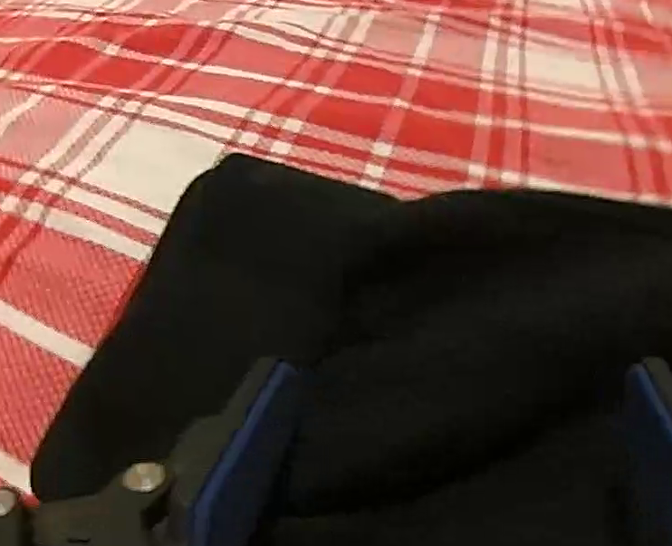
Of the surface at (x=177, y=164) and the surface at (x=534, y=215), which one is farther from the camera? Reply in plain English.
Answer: Between the surface at (x=534, y=215) and the surface at (x=177, y=164), the object deeper in the scene is the surface at (x=177, y=164).
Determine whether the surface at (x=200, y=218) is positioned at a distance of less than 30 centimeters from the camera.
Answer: Yes.
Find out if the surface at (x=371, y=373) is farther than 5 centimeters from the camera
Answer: Yes.
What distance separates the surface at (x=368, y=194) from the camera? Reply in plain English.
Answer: The surface at (x=368, y=194) lies at roughly 16.7 centimeters from the camera.
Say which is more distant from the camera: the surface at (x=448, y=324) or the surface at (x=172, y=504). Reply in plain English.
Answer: Between the surface at (x=448, y=324) and the surface at (x=172, y=504), the one lying at greater depth is the surface at (x=448, y=324).
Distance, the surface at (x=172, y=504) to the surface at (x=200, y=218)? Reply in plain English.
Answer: The surface at (x=200, y=218) lies at a distance from the surface at (x=172, y=504) of about 9.6 centimeters.
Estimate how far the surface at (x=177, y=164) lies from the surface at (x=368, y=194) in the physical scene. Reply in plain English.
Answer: From the surface at (x=368, y=194) to the surface at (x=177, y=164) it is 8.3 centimeters.
